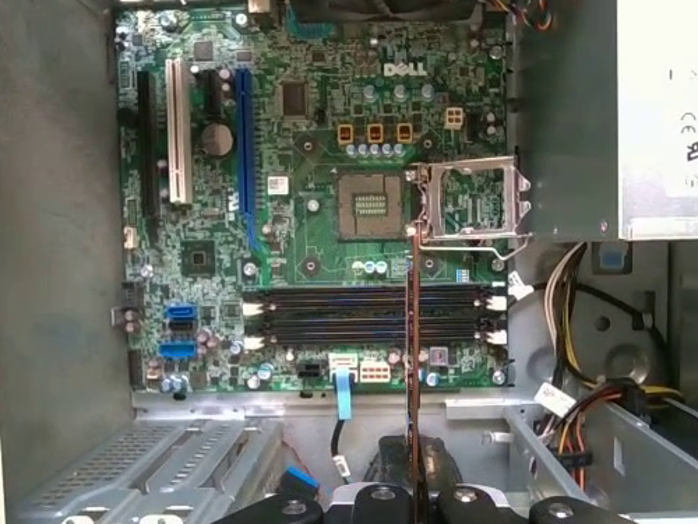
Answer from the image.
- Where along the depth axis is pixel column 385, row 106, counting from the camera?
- 0.349 meters
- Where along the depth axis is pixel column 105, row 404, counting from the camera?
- 0.335 meters
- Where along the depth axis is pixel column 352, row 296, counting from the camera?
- 0.348 meters
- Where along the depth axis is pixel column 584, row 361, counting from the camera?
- 0.355 meters
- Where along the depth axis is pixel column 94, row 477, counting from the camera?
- 0.275 meters
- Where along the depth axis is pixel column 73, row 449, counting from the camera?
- 0.300 meters
